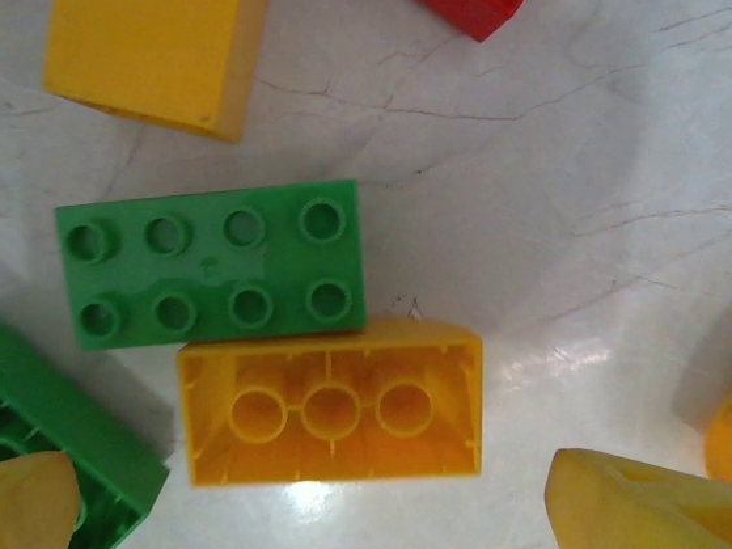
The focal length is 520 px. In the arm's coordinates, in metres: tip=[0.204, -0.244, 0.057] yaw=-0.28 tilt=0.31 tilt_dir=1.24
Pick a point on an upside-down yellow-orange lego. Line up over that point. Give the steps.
Upside-down yellow-orange lego: at (330, 404)
Going straight down, the gripper lands at: (307, 432)
Offset right in the picture ≈ 0.006 m
Offset up in the picture ≈ 0.005 m
Picture right, in the arm's axes = (cos(yaw), sin(yaw)) = (cos(-0.28), sin(-0.28)) = (0.961, -0.276)
Picture up, in the arm's axes = (-sin(yaw), cos(yaw)) = (0.276, 0.961)
Move = offset right * picture right + offset up * picture up = 0.006 * (0.961, -0.276) + 0.005 * (0.276, 0.961) = (0.007, 0.003) m
New position = tip + move = (0.204, -0.244) + (0.007, 0.003) = (0.211, -0.241) m
Length of the move = sqrt(0.007^2 + 0.003^2) = 0.008 m
Lined up to begin with (within 0.02 m)? 0.008 < 0.02, so yes
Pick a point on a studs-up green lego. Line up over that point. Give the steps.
Studs-up green lego: at (212, 264)
Going straight down, the gripper lands at: (307, 432)
Offset right in the picture ≈ -0.019 m
Offset up in the picture ≈ 0.037 m
Picture right, in the arm's axes = (cos(yaw), sin(yaw)) = (cos(-0.28), sin(-0.28)) = (0.961, -0.276)
Picture up, in the arm's axes = (-sin(yaw), cos(yaw)) = (0.276, 0.961)
Move = offset right * picture right + offset up * picture up = -0.019 * (0.961, -0.276) + 0.037 * (0.276, 0.961) = (-0.008, 0.041) m
New position = tip + move = (0.204, -0.244) + (-0.008, 0.041) = (0.196, -0.203) m
Length of the move = sqrt((-0.008)^2 + 0.041^2) = 0.042 m
Lined up to begin with (within 0.02 m)? 0.042 >= 0.02, so no
